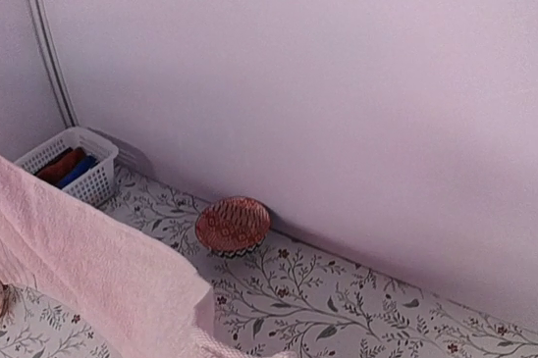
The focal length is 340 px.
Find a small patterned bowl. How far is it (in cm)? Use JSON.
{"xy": [234, 226], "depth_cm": 54.7}
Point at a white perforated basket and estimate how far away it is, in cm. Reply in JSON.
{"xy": [94, 186], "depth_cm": 58.0}
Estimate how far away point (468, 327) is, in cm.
42.2
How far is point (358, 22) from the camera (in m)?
0.300
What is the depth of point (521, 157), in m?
0.290
